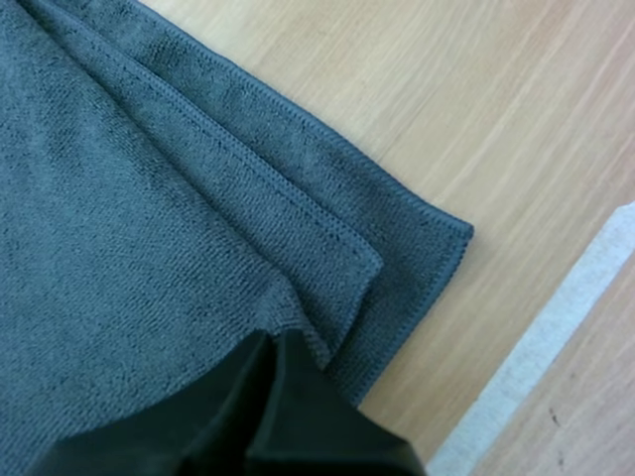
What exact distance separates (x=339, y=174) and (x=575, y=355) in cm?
10.2

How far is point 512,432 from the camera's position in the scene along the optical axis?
12.5 cm

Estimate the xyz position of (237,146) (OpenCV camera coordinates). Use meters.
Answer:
(-0.034, -0.039, 0.157)

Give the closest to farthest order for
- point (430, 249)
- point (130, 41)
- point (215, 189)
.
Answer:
point (430, 249), point (215, 189), point (130, 41)

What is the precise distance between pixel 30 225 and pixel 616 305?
0.759 ft

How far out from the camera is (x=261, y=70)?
17.3cm

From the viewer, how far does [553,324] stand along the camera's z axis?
0.129 m

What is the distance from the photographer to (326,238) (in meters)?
0.141

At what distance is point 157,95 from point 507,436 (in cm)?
19.2

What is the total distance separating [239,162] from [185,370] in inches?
3.20

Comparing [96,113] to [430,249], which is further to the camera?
[96,113]

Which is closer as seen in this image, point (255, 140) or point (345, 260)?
point (345, 260)

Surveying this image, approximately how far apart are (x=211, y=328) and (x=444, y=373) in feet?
0.272

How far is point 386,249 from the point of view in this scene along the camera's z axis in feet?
0.453

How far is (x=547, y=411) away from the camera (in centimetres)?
12.4

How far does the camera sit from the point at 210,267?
13.9 cm

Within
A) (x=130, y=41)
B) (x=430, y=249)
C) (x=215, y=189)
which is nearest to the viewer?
(x=430, y=249)

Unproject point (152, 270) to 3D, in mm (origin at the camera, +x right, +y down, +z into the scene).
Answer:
(-65, 11, 146)

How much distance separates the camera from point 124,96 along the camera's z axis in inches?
6.83

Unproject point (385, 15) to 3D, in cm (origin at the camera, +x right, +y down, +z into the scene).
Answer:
(2.7, -9.8, 16.5)

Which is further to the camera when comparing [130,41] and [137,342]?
[130,41]

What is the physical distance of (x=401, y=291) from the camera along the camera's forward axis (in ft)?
0.439

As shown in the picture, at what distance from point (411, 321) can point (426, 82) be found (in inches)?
3.76
